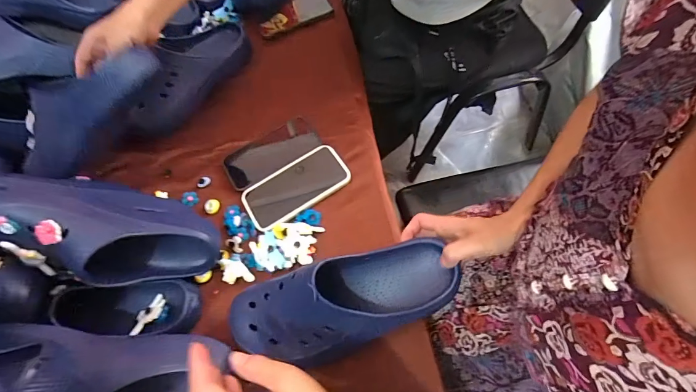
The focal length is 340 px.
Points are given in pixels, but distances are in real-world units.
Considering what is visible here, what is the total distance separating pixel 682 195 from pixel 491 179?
57.9cm

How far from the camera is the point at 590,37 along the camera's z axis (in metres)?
0.850

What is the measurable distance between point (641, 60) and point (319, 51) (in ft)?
1.844

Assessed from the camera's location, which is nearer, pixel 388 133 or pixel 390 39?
pixel 390 39

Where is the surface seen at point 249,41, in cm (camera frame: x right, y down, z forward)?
(-20.2, -31.6, 70.4)

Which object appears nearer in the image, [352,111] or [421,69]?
[352,111]

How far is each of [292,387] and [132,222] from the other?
30.3 centimetres

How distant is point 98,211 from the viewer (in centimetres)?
43.3

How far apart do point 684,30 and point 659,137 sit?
0.211 ft

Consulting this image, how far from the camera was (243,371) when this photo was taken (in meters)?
0.284

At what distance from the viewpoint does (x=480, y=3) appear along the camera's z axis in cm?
72.6

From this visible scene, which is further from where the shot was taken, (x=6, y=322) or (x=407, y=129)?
(x=407, y=129)

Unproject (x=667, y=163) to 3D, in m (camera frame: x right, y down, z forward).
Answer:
(0.189, -0.020, 0.204)

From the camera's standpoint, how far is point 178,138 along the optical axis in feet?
2.144

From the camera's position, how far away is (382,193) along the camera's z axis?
21.41 inches

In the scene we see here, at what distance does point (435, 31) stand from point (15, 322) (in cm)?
85.8

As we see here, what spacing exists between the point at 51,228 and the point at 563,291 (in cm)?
53.9

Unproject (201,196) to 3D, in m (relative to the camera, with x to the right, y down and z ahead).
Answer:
(-0.248, 0.002, 0.583)

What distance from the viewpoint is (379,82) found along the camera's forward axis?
2.559 feet

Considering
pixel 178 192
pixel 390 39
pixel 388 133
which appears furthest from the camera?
pixel 388 133

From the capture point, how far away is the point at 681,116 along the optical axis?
20.5 cm

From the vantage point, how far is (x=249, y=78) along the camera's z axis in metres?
0.684

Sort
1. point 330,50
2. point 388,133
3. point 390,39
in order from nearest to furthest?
point 330,50
point 390,39
point 388,133
